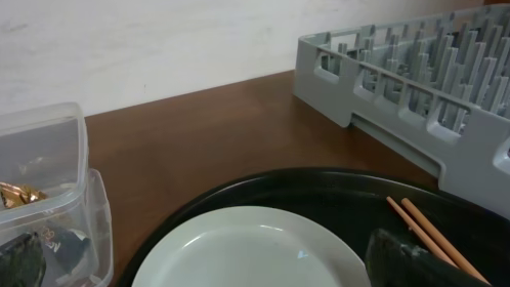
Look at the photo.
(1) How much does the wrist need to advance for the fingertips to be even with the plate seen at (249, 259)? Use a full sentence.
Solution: Along the gripper's pointing direction, the plate seen at (249, 259) lies ahead of the fingertips by 0.147 m.
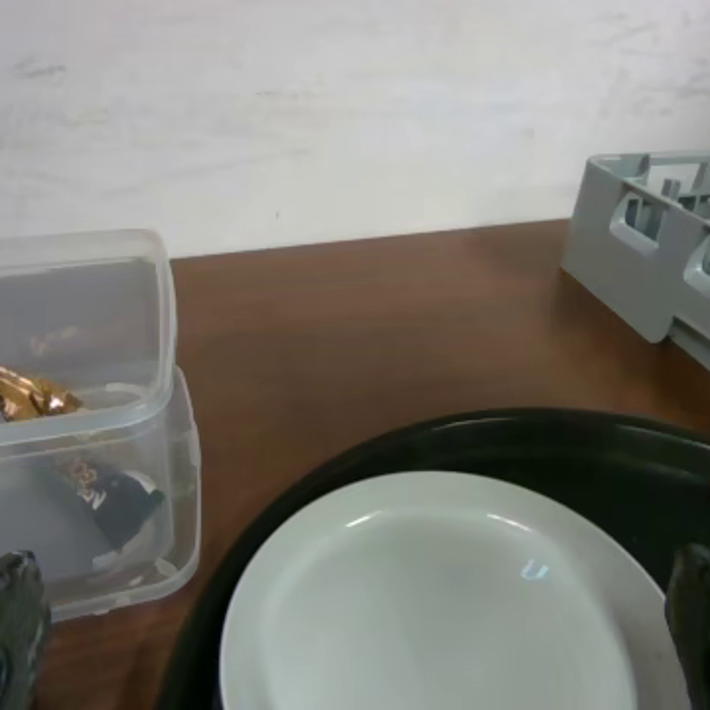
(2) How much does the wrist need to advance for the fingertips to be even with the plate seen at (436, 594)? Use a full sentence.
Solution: Along the gripper's pointing direction, the plate seen at (436, 594) lies ahead of the fingertips by 0.146 m.
